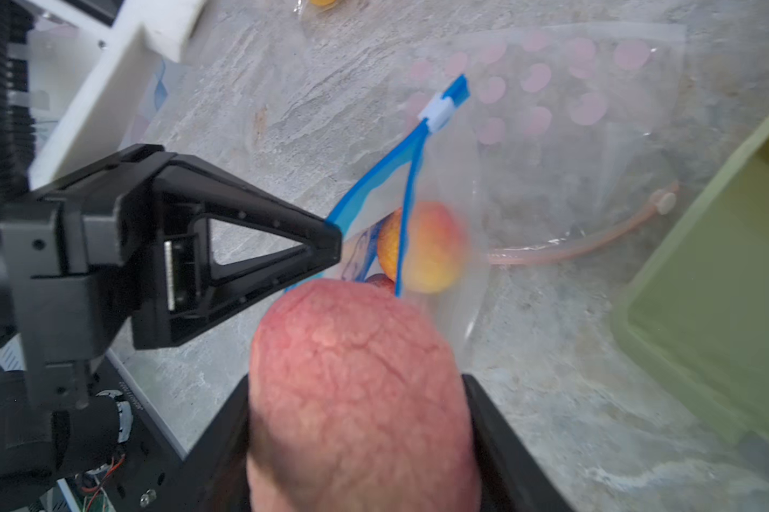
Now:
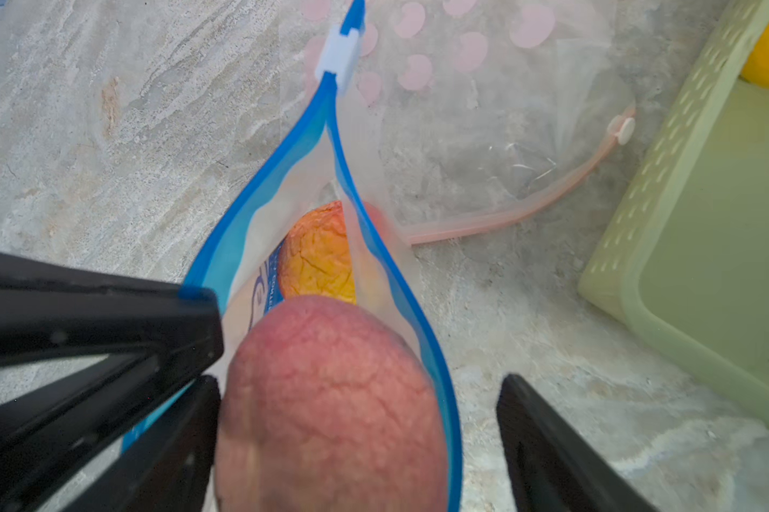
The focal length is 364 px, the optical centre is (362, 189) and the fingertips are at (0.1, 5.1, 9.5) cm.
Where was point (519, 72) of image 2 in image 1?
[580, 142]
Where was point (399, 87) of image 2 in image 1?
[476, 140]
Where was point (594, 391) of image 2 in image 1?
[606, 413]
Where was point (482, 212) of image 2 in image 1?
[529, 248]
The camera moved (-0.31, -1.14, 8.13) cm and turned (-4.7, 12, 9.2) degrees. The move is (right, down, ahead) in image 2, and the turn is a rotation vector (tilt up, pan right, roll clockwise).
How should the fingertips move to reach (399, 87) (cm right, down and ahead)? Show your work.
Match in image 1: (476, 140)
Lens distortion: small, but non-square pixels can throw off triangulation
Estimated depth ≈ 27.2 cm
Right of the camera ≈ 2.7 cm
Down from the camera ≈ -7.1 cm
Offset = (right, down, depth) - fingertips = (2.7, -7.1, 27.2) - (0.1, 5.1, 9.5) = (2.6, -12.2, 17.7) cm
Would closing now pinch that exact spot? no
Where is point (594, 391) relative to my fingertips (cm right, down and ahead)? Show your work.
Match in image 1: (606, 413)
Lens distortion: small
Corrected for the turn = (606, 413) rotated by (4.7, -12, -9.2) degrees = (526, 323)
Shift in x = 526 - 594 = -68 px
Pixels from centre = 526 - 362 = 164 px
Depth = (focal length · move right - pixels from centre · move ahead) / shift = (364 · (-0.31) - 164 · 8.13) / (-68) = (-112.84 - 1333.32) / (-68) = -1446.16 / (-68) = 21.3 cm
Right of the camera ≈ 13.7 cm
Down from the camera ≈ 11.1 cm
Offset = (right, down, depth) - fingertips = (13.7, 11.1, 21.3) - (0.1, 5.1, 9.5) = (13.6, 6.0, 11.8) cm
Would closing now pinch that exact spot? no
